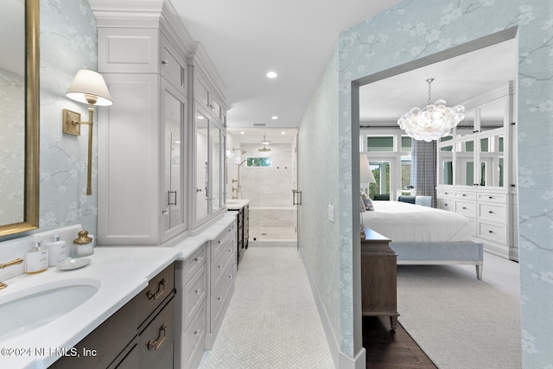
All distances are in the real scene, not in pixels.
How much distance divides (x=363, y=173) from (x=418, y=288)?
1703mm

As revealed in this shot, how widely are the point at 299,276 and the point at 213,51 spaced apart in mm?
2883

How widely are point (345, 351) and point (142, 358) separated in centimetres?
129

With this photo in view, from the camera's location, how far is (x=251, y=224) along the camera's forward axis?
7.09 m

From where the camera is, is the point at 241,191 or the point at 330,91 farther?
the point at 241,191

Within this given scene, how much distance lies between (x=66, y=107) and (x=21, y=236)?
679mm

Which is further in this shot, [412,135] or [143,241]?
[412,135]

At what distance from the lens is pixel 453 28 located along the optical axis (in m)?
1.24

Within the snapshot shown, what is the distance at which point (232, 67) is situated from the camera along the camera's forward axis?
230cm

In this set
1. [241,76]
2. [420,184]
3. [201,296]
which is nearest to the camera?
[201,296]

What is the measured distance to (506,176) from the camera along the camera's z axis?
3.91 meters

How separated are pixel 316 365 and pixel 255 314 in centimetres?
85

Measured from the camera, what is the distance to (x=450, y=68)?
3.30m

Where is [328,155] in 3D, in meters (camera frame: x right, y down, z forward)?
(0.45, -0.25, 2.10)

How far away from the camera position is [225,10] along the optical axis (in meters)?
1.53

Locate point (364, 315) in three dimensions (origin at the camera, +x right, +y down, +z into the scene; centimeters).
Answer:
(79, 119, 221)

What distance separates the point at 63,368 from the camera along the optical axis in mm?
630

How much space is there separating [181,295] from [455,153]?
5.68 metres

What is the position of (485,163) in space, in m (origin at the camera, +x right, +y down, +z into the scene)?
(3.72, -0.37, 4.34)

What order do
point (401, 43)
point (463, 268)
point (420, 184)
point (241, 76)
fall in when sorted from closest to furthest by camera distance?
point (401, 43) → point (241, 76) → point (463, 268) → point (420, 184)

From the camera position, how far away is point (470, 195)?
461 centimetres

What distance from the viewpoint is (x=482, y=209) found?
14.2ft

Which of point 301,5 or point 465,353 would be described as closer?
point 301,5
